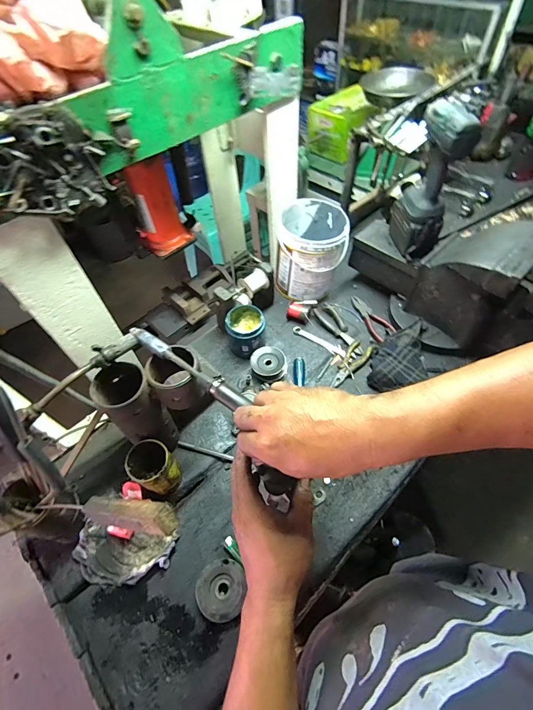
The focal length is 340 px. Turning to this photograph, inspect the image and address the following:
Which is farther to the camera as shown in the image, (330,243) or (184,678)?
(330,243)

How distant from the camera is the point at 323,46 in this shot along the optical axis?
1530mm

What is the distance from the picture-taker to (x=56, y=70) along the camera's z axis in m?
0.544

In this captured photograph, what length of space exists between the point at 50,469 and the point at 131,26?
652 millimetres

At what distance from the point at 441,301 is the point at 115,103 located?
74.7 centimetres

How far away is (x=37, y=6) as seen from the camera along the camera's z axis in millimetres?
479

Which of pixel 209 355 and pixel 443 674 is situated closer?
pixel 443 674

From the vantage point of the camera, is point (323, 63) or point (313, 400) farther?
point (323, 63)

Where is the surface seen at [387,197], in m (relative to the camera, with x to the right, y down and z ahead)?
(0.376, -0.489, 1.064)

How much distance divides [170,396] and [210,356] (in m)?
0.234

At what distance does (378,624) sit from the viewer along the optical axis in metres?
0.329

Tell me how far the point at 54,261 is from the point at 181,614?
26.82 inches

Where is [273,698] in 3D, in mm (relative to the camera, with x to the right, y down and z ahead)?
(7, 316, 315)

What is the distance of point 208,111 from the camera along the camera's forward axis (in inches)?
26.89

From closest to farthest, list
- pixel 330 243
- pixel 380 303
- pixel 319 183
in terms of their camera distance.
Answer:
pixel 330 243 < pixel 380 303 < pixel 319 183

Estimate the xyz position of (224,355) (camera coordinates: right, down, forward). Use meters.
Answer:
(-0.106, 0.001, 0.868)

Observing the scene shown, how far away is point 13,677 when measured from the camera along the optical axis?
1.166 m

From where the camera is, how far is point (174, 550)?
0.628m

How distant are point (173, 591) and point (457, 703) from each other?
0.507 m

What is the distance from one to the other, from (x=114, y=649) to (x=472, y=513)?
4.815 ft

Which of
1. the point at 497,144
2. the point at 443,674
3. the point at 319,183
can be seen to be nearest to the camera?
the point at 443,674

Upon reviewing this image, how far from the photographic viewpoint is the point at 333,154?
1491mm

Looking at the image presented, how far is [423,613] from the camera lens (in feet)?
0.996
